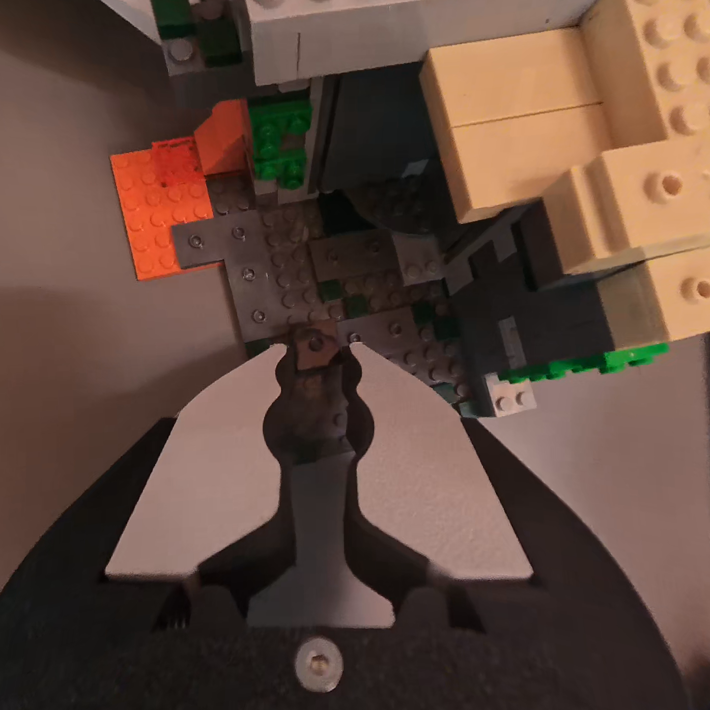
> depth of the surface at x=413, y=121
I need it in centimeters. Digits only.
12
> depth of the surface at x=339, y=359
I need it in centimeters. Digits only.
14
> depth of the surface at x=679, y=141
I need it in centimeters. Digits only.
7
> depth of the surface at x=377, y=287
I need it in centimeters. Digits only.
16
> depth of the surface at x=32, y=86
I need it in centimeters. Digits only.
15
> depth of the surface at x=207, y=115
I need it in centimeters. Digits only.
16
